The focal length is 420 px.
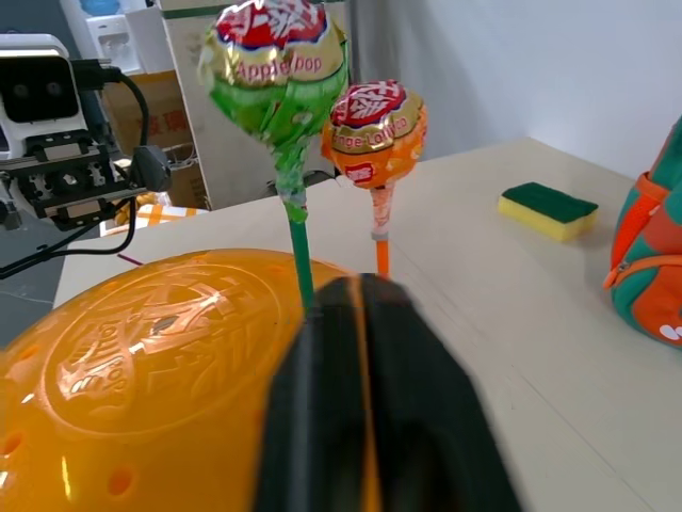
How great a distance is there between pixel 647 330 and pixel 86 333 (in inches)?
16.07

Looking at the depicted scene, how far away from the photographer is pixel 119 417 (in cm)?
10.5

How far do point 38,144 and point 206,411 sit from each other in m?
0.21

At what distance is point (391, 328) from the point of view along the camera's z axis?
2.78 inches

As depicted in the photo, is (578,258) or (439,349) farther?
(578,258)

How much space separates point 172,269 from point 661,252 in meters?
0.38

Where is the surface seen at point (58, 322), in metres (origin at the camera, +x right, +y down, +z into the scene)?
(-0.095, 0.024, 0.142)

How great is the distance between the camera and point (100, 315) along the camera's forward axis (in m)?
0.14

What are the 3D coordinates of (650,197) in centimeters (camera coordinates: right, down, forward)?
(26.7, -4.7, 35.2)

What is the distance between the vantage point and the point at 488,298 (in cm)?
43.2

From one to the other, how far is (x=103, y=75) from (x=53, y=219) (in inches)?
3.88

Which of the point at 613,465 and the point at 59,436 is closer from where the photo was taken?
the point at 59,436

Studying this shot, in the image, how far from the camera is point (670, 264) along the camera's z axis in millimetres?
335

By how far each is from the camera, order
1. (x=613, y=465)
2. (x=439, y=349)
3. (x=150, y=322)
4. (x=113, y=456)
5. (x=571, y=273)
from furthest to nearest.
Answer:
(x=571, y=273)
(x=613, y=465)
(x=150, y=322)
(x=113, y=456)
(x=439, y=349)

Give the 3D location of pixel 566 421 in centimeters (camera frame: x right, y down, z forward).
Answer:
(17.1, 12.5, 30.9)

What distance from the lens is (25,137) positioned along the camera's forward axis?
230mm

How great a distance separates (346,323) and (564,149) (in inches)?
30.20

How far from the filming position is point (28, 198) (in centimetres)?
22.0

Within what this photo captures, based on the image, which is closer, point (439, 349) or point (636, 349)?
point (439, 349)

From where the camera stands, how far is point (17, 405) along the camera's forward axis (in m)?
0.12

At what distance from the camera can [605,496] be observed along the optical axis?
0.872ft

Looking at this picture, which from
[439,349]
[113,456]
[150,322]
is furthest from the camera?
[150,322]

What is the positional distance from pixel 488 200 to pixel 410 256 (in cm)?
17.8
